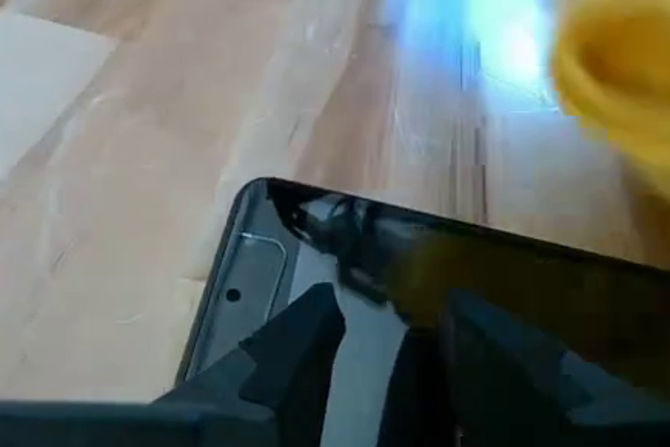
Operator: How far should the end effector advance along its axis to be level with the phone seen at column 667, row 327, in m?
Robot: around 0.012 m
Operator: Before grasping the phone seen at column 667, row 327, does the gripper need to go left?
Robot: no
